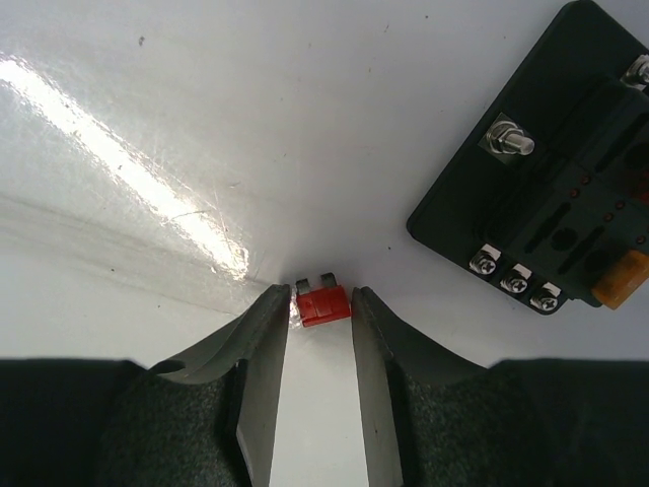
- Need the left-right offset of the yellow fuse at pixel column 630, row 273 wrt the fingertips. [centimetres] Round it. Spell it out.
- Right ten centimetres
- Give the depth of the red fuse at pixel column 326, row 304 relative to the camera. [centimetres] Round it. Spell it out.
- Fifteen centimetres
